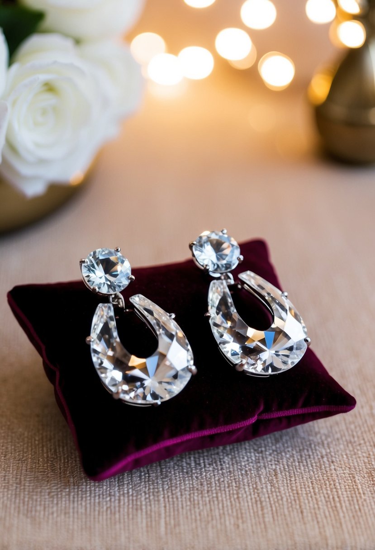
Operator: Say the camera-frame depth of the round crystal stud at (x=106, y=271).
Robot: roughly 23.6cm
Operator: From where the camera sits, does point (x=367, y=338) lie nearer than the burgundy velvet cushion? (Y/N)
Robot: N
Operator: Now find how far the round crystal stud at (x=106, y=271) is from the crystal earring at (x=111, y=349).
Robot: roughly 2.4cm
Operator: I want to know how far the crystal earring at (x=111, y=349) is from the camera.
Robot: roughly 22.4cm
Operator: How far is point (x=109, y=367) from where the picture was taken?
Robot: roughly 22.3cm
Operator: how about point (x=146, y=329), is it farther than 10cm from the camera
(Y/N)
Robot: Y
